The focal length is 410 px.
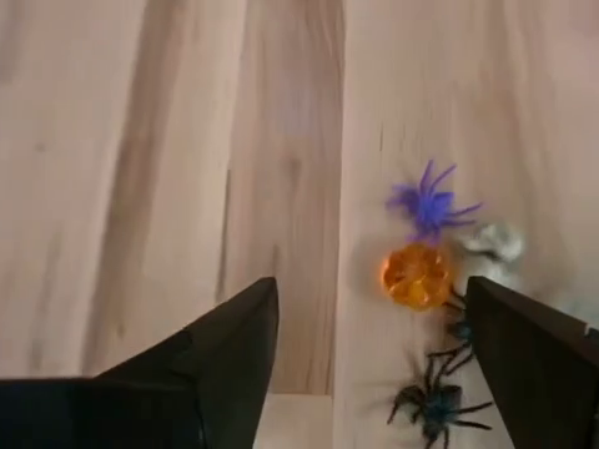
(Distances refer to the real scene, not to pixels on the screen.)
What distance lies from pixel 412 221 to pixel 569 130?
0.08 meters

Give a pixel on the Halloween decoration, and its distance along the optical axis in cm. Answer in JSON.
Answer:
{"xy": [438, 275], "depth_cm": 13.9}

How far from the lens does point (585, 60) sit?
0.524 ft

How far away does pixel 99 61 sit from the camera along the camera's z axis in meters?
0.18

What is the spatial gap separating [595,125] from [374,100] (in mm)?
91

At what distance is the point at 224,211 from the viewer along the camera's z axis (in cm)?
15.5

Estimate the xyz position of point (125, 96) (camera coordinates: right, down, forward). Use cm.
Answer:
(-7.0, -5.2, 17.1)

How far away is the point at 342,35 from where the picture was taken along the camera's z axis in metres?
0.17

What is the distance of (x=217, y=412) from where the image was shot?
0.220ft

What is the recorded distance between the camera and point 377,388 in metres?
0.14

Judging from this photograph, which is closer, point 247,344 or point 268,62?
point 247,344

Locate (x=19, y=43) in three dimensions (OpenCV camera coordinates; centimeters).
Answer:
(-11.7, -7.6, 18.1)

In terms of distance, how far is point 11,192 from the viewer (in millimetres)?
164

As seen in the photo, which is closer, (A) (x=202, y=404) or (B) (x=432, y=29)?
(A) (x=202, y=404)

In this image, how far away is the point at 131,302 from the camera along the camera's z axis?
14.9 centimetres

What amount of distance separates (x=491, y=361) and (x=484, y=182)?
0.274ft

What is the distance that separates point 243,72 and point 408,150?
7.5cm

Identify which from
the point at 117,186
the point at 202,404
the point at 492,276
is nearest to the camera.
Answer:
the point at 202,404
